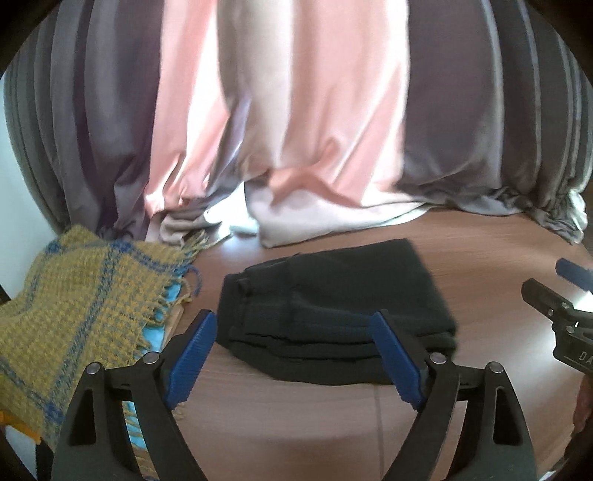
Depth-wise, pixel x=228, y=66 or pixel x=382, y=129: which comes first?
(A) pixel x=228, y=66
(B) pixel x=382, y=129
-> A
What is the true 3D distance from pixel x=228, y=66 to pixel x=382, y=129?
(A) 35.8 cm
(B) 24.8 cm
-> B
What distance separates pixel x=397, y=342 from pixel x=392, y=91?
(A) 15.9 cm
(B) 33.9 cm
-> B
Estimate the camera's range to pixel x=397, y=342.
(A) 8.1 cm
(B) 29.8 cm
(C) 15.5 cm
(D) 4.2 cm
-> A
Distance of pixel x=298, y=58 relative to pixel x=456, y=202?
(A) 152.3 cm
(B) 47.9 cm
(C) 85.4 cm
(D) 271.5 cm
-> B
